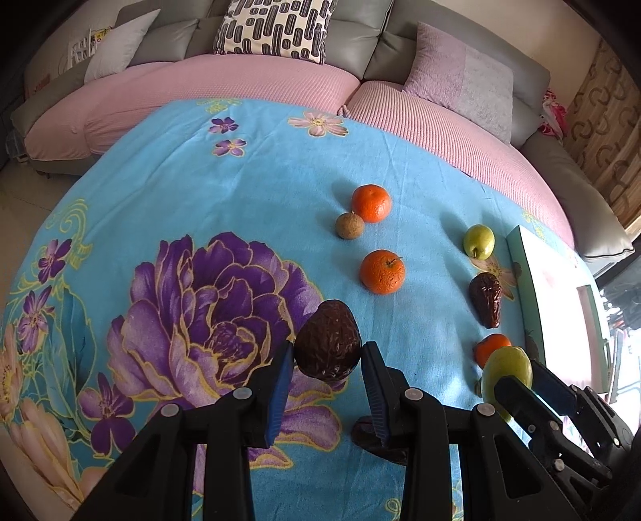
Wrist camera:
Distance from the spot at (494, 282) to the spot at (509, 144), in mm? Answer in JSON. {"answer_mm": 761}
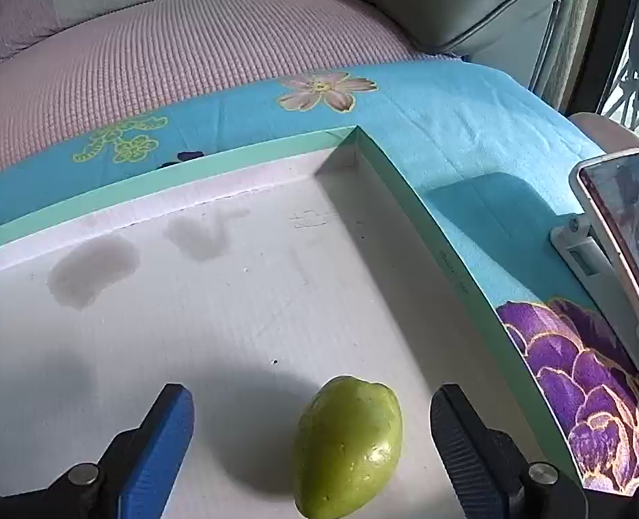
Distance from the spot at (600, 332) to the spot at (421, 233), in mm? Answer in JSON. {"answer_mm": 111}
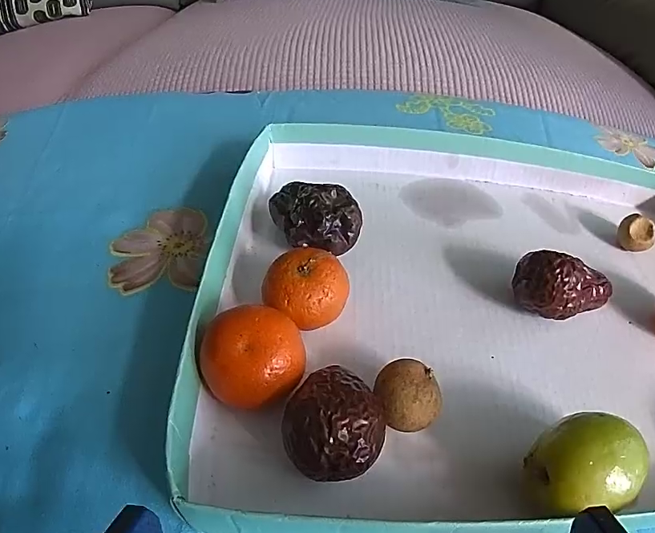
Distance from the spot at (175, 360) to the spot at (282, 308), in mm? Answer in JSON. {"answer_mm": 54}
